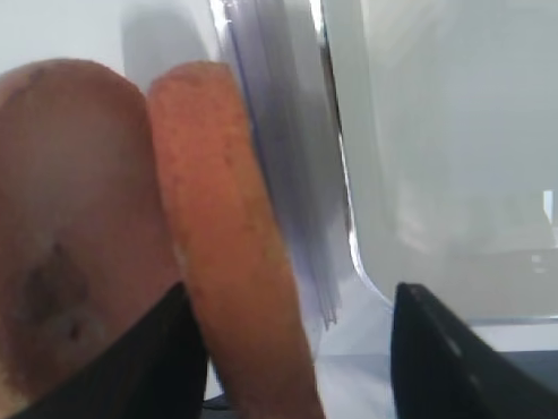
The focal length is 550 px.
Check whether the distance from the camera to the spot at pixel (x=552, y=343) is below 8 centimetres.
No
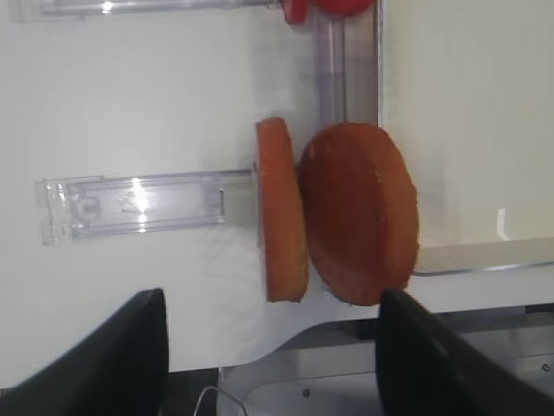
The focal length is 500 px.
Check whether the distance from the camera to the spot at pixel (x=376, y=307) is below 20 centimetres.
No
